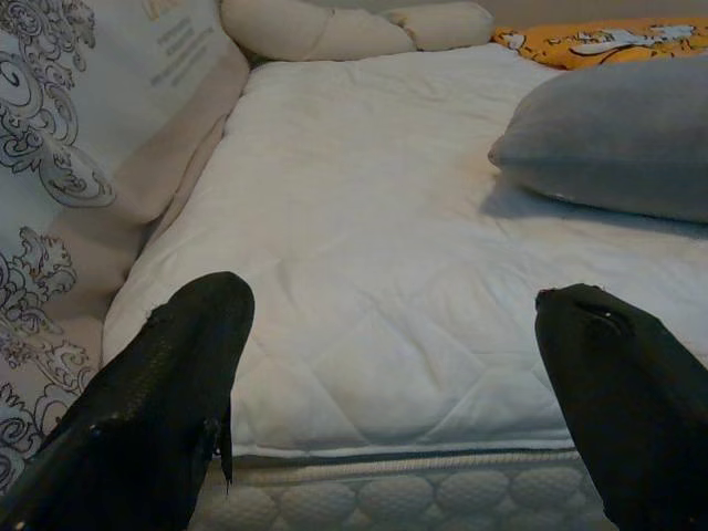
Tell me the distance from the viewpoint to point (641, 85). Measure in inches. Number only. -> 18.7
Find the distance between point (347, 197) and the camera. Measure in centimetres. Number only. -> 60.0
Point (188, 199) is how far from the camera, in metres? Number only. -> 0.631
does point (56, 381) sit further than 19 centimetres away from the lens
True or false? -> True.
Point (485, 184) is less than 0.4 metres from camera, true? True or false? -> False.
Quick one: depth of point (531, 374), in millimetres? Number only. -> 390
